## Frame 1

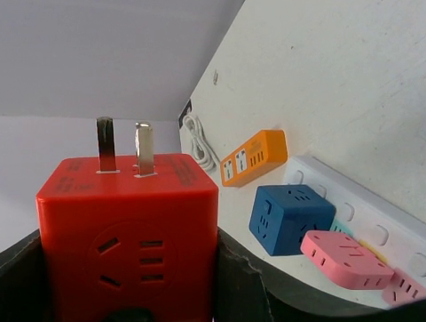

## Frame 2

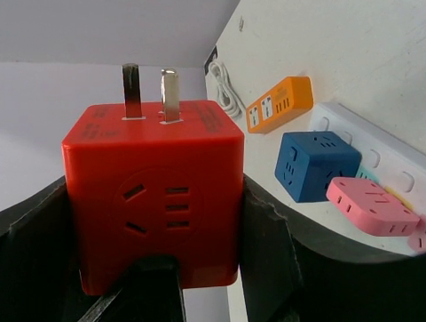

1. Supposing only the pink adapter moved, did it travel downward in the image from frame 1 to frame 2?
no
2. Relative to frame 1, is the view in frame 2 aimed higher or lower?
lower
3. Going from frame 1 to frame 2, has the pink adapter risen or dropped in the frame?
risen
